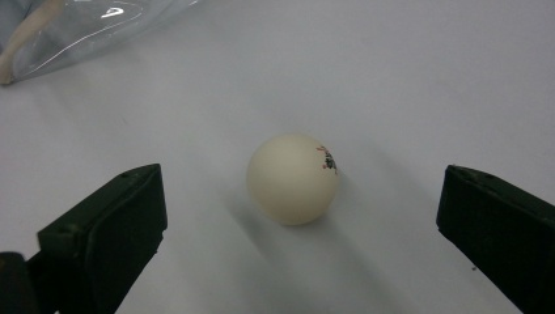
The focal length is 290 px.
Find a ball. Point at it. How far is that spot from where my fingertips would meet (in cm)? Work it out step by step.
Where the fingertips would meet: at (299, 173), depth ≈ 11.2 cm
Ball: at (292, 178), depth ≈ 10.9 cm
Forward = object depth − fingertip depth = 10.9 − 11.2 = -0.3 cm
Right of the fingertips ≈ -0.3 cm
Down from the fingertips ≈ 0.2 cm
Straight-line distance = √(forward² + right² + down²) = √((-0.3)² + (-0.3)² + 0.2²) = 0.5 cm
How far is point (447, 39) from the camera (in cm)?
19.3
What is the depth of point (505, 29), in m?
0.197
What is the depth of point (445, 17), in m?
0.203
